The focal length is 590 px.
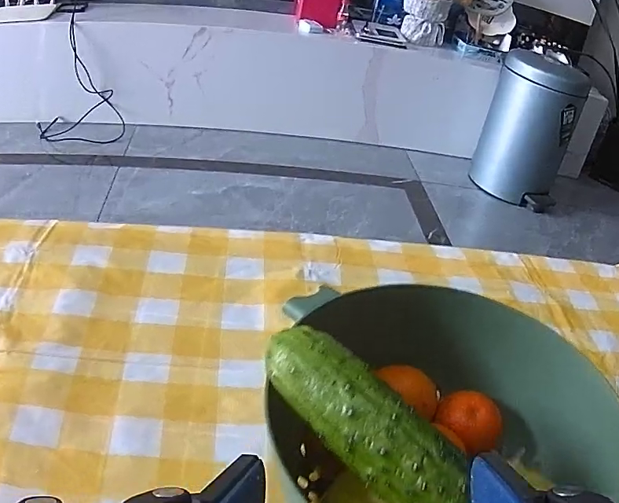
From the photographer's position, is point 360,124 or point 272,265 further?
point 360,124

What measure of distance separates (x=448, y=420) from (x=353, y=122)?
4.762 ft

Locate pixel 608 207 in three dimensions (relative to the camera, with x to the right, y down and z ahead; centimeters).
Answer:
(95.6, -16.3, 172.0)

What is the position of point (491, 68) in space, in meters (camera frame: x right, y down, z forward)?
(0.525, -0.556, 1.631)

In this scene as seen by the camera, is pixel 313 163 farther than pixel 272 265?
Yes

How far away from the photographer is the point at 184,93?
159.8 cm

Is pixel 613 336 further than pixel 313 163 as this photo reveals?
No

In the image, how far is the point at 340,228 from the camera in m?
1.342

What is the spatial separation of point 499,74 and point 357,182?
1.889ft

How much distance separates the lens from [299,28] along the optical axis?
62.90 inches

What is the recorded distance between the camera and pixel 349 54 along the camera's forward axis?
158.1 centimetres

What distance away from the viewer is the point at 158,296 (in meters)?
0.426

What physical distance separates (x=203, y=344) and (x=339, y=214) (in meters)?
1.011

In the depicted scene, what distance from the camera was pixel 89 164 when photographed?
141.5 cm

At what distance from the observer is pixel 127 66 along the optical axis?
1.528m

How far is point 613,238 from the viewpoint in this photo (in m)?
1.556

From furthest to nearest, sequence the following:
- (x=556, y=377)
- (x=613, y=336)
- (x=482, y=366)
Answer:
(x=613, y=336)
(x=482, y=366)
(x=556, y=377)

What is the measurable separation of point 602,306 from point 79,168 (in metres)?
1.264

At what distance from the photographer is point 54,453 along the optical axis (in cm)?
30.2

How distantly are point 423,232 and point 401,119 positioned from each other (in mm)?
475

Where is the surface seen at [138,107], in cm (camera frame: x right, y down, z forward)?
(-49.0, -41.8, 159.9)

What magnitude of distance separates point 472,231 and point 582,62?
94.4 cm

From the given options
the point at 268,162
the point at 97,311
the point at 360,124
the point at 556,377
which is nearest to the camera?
the point at 556,377
